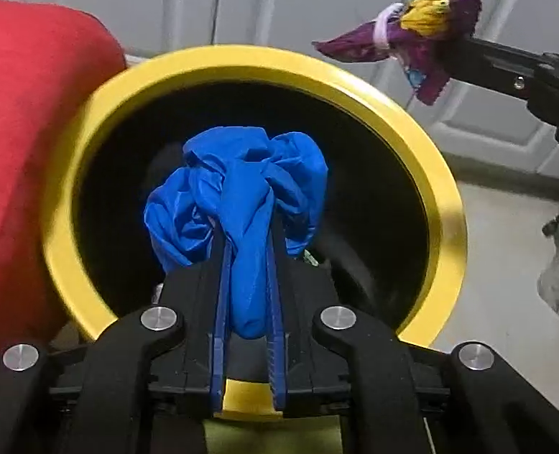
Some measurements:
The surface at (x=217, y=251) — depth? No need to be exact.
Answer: Its depth is about 10cm.
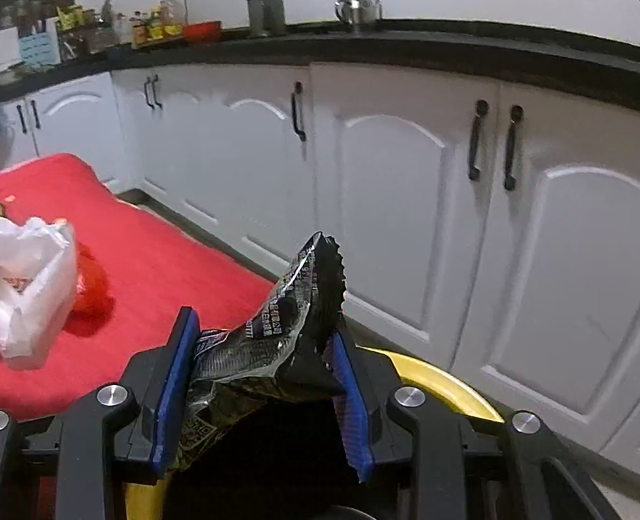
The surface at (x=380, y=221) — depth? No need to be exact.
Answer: Its depth is about 78cm.
